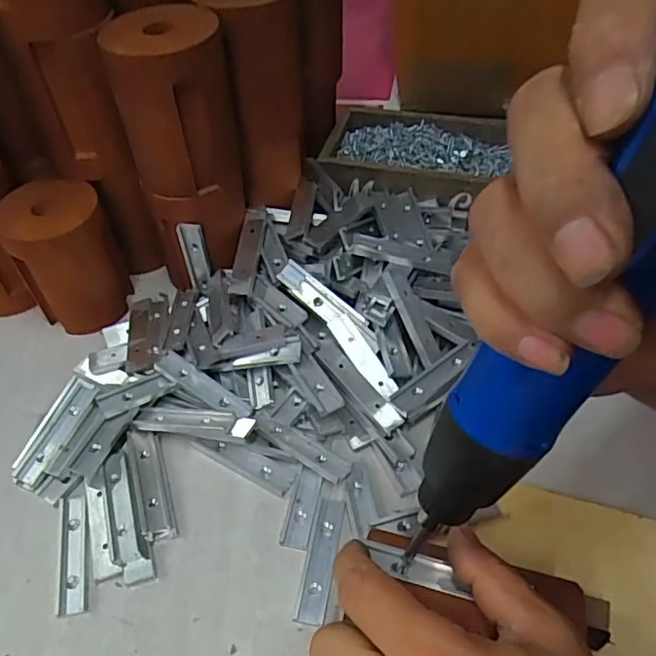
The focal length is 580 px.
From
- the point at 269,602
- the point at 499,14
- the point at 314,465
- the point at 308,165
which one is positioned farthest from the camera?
the point at 499,14

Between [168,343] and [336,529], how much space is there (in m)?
0.193

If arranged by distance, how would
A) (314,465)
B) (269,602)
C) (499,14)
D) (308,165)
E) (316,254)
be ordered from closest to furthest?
(269,602), (314,465), (316,254), (308,165), (499,14)

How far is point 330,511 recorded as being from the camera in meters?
0.360

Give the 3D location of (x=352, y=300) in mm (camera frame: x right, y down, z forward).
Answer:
(18, -19, 450)

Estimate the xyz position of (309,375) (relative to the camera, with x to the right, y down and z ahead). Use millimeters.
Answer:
(-14, 35, 399)

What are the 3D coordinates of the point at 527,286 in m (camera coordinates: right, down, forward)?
(0.050, -0.010, 0.152)

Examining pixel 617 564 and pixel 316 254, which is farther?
pixel 316 254

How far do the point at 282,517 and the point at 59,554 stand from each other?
14.5 cm

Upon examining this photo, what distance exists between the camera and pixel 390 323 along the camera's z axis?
435 mm

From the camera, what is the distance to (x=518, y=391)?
180mm

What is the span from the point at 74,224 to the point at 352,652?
35.5 centimetres

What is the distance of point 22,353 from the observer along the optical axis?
0.473 metres

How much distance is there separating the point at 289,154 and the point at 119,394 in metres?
0.245

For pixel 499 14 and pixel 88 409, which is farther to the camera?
pixel 499 14

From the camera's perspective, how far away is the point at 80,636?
312 mm

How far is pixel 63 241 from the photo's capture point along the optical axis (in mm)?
423

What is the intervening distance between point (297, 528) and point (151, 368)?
0.543 feet

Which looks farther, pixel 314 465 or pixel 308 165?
pixel 308 165

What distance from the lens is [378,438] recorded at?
1.283ft

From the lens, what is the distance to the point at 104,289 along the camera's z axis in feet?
1.548

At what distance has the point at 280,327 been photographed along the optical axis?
431 mm

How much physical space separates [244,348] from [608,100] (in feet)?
1.030
